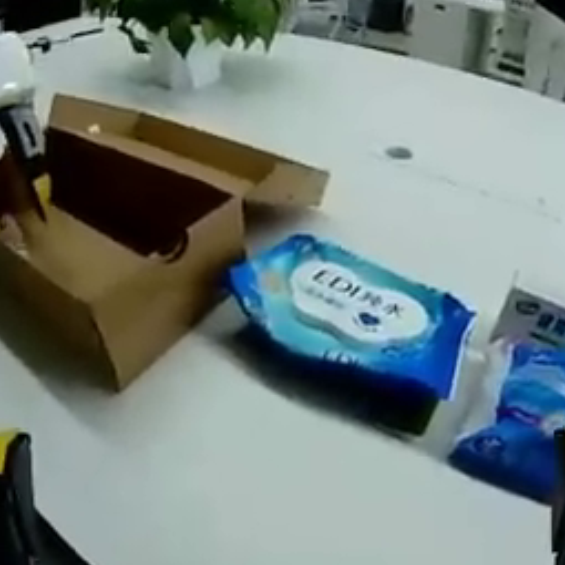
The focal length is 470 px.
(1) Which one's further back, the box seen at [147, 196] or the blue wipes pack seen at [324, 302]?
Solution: The box.
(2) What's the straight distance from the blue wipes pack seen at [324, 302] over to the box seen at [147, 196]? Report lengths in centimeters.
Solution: Around 20 centimeters.
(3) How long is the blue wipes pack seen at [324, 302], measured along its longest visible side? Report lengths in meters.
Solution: Around 0.18 meters.
